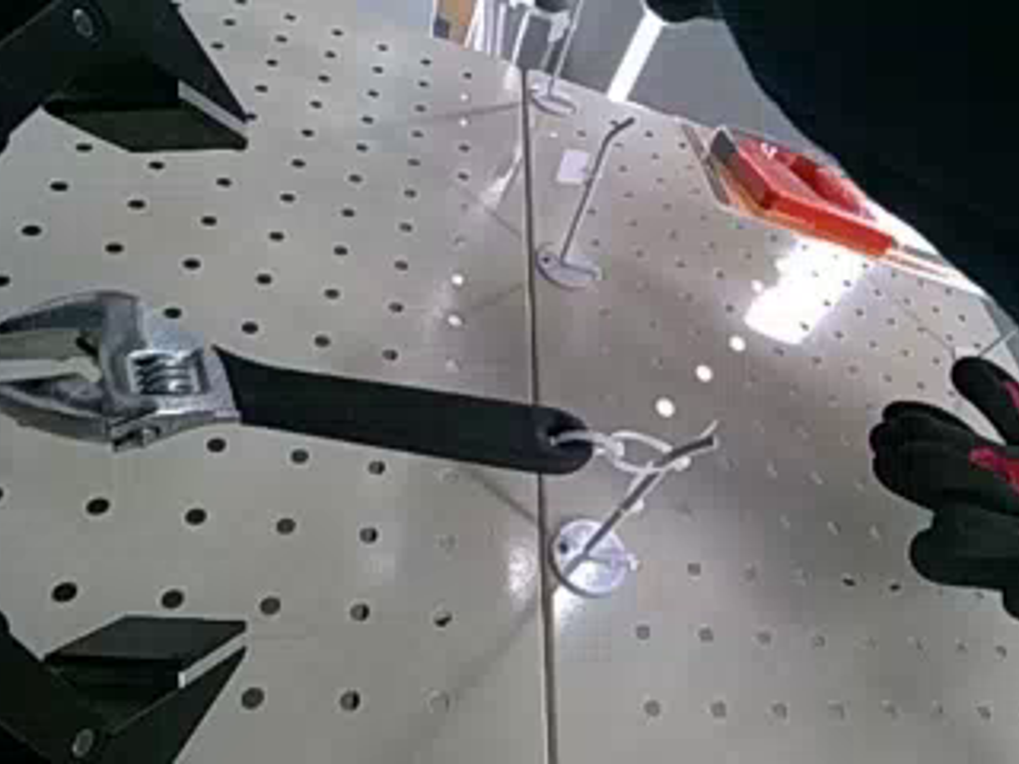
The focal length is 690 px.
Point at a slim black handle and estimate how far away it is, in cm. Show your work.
Location: (482, 431)
Edges: (233, 386), (591, 450)
Size in pixels = sqrt((591 - 233)**2 + (450 - 386)**2) = 364 px
Actual size ~ 9.6 cm
Depth = focal length * actual size / size in pixels = 690 * 9.6 / 364 = 18.2 cm
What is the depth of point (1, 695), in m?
0.08
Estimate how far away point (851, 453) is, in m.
0.39
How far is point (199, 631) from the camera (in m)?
0.12
